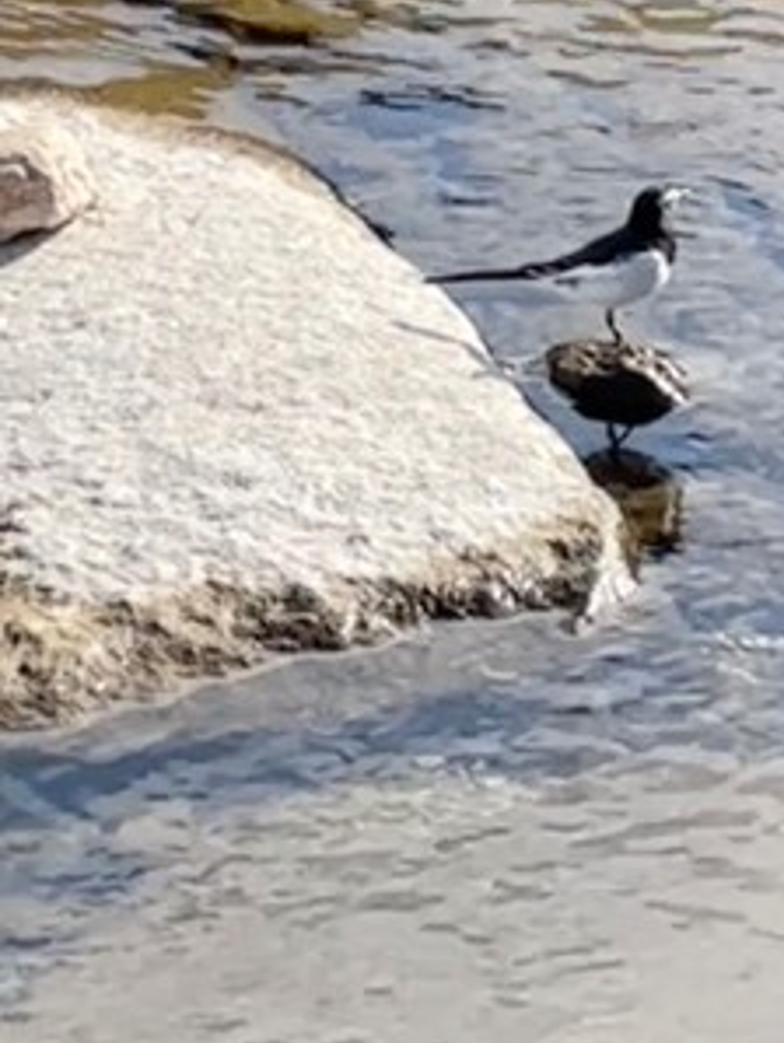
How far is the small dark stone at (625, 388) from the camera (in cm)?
445.3
